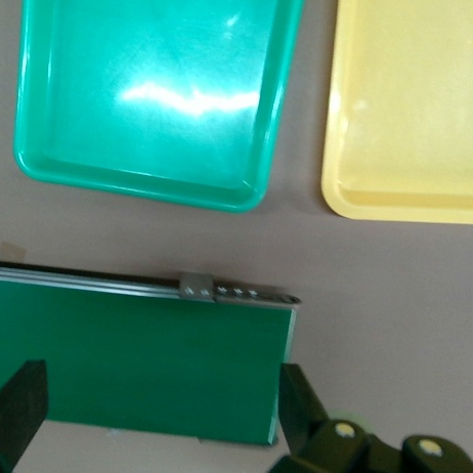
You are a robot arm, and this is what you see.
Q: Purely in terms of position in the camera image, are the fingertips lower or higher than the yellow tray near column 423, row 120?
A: lower
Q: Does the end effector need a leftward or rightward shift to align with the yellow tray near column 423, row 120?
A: right
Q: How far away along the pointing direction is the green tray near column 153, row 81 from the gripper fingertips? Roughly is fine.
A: 25 cm
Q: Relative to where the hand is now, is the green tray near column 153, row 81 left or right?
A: left
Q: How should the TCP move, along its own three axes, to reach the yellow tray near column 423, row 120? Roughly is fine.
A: right by 24 cm, then up by 14 cm, then forward by 24 cm
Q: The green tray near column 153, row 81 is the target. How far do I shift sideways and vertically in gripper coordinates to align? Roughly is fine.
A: left by 3 cm, then up by 18 cm
